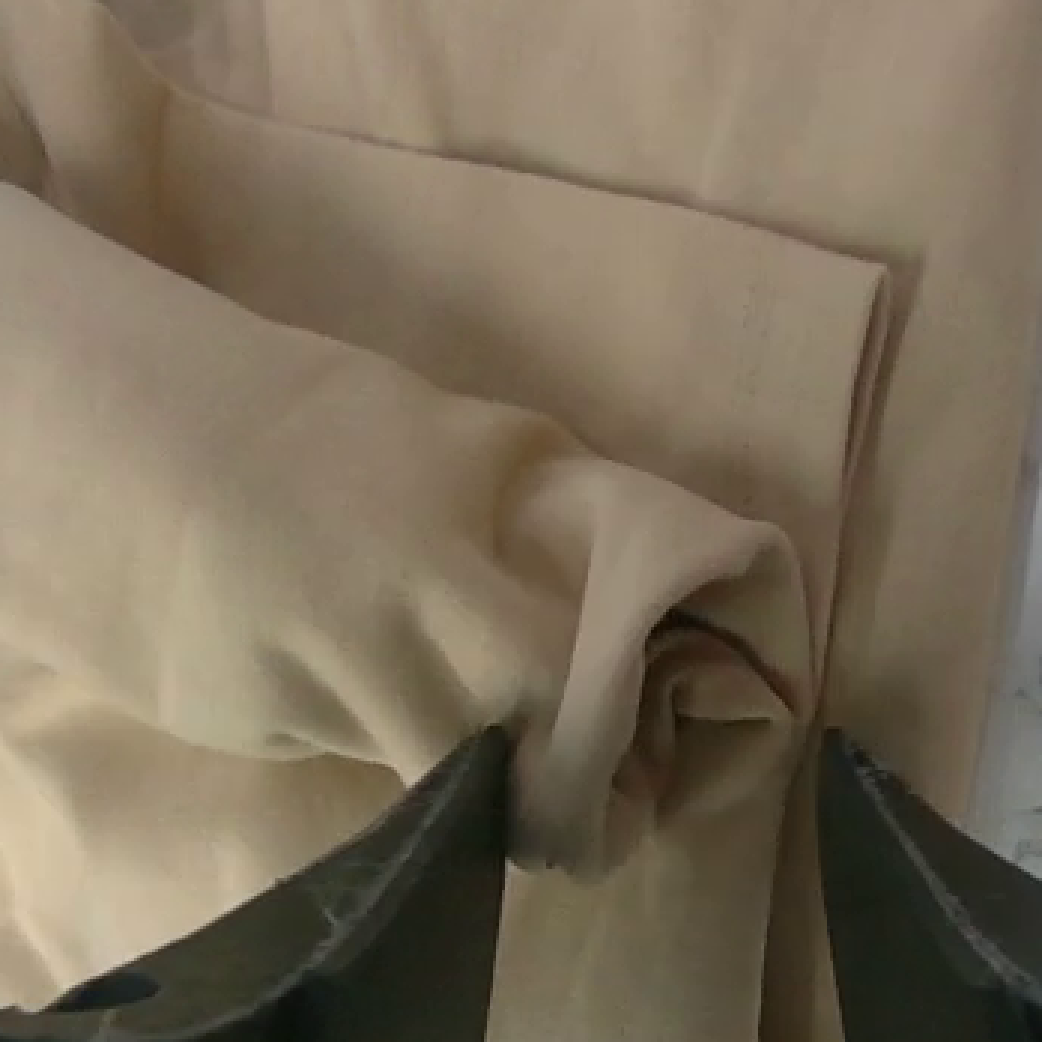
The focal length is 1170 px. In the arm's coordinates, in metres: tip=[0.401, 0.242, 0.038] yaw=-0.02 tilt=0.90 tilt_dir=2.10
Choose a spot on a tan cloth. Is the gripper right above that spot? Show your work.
Tan cloth: at (129, 574)
Going straight down, the gripper lands at: (663, 768)
Gap right in the picture: about -0.062 m
Gap up in the picture: about 0.025 m
Picture right, in the arm's axes = (cos(yaw), sin(yaw)) = (cos(-0.02), sin(-0.02)) = (1.000, -0.020)
Picture up, in the arm's axes = (-sin(yaw), cos(yaw)) = (0.020, 1.000)
Move = gap right * picture right + gap up * picture up = -0.062 * (1.000, -0.020) + 0.025 * (0.020, 1.000) = (-0.061, 0.026) m
Goal = tip + move = (0.401, 0.242) + (-0.061, 0.026) = (0.340, 0.268) m
Length of the move = sqrt((-0.061)^2 + 0.026^2) = 0.066 m
Lined up (within 0.02 m)? 0.066 >= 0.02, so no
